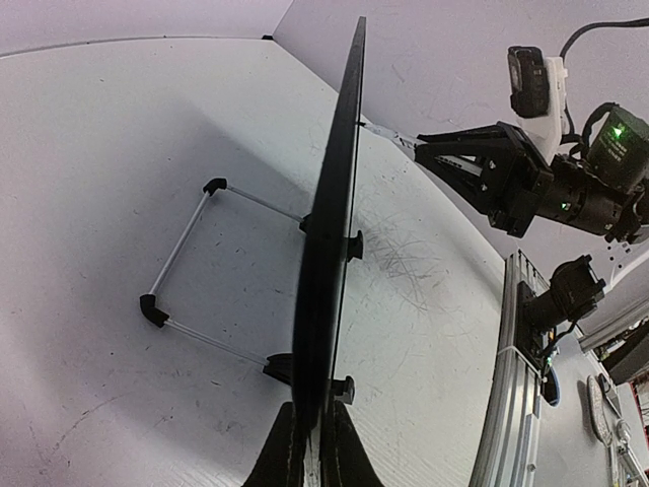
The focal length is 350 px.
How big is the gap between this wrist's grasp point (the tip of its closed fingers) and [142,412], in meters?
0.148

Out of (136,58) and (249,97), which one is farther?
(249,97)

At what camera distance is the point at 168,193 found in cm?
29.0

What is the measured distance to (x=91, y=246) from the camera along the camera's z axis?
220mm

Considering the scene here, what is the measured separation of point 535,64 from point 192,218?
30.1 centimetres

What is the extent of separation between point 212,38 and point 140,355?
560mm

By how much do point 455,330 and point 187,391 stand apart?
1.087 feet

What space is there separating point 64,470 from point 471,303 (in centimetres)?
49.7

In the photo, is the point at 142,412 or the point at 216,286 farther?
the point at 216,286

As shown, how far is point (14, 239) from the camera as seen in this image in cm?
18.4

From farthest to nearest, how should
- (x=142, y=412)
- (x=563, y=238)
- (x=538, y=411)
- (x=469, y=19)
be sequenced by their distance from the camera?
(x=563, y=238) > (x=469, y=19) > (x=538, y=411) > (x=142, y=412)

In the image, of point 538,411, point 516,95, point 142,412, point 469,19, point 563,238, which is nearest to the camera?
point 142,412

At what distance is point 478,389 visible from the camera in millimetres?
359

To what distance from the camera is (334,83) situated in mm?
702

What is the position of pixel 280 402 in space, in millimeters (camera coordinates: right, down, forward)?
(-26, 121, 232)

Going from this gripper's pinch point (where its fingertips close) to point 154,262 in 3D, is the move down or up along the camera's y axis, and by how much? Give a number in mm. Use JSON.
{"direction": "up", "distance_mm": 32}

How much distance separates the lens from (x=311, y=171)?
434 mm

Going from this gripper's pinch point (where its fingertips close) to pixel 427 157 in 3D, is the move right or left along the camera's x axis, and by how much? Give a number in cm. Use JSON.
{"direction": "right", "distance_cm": 9.0}

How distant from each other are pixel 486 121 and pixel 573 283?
0.345 meters

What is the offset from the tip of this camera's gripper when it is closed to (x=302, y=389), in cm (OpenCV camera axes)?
(-0.3, -2.1, -2.9)

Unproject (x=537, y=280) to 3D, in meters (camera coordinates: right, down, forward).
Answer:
(0.473, 0.093, 0.628)

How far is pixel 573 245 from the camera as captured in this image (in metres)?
0.592

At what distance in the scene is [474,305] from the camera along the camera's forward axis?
0.462 m

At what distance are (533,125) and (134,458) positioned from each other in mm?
356

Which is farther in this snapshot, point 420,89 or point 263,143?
point 420,89

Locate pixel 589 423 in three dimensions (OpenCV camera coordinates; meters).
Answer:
(0.549, 0.374, 0.469)

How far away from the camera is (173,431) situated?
181 millimetres
